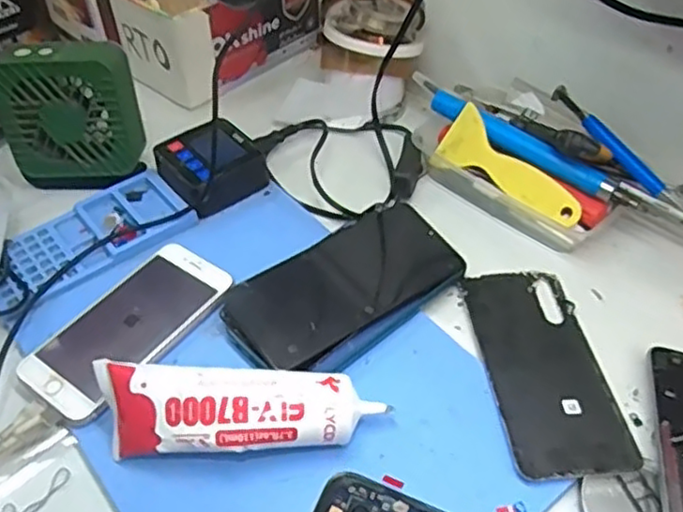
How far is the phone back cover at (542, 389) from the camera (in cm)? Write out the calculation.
Opposite edges: (519, 272), (583, 476)
True size parallel to the image plane ≈ 13.4 cm
Size in pixels = √((583 - 519)² + (476 - 272)²) = 214 px
Focal length ≈ 670 px
Distance from the camera = focal length × true size / size in pixels = 670 × 13.4 / 214 = 42.0 cm
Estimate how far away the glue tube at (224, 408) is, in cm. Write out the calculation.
Opposite edges: (101, 391), (390, 410)
True size parallel to the image plane ≈ 16.2 cm
Size in pixels = √((390 - 101)² + (410 - 391)²) = 290 px
Distance from the camera = focal length × true size / size in pixels = 670 × 16.2 / 290 = 37.4 cm
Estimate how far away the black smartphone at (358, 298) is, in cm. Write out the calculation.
Opposite edges: (245, 353), (445, 240)
True size parallel to the image plane ≈ 15.7 cm
Size in pixels = √((445 - 245)² + (353 - 240)²) = 230 px
Distance from the camera = focal length × true size / size in pixels = 670 × 15.7 / 230 = 45.7 cm
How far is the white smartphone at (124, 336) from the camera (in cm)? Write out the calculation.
Opposite edges: (43, 400), (203, 258)
True size parallel to the image plane ≈ 13.8 cm
Size in pixels = √((203 - 43)² + (400 - 258)²) = 214 px
Distance from the camera = focal length × true size / size in pixels = 670 × 13.8 / 214 = 43.2 cm
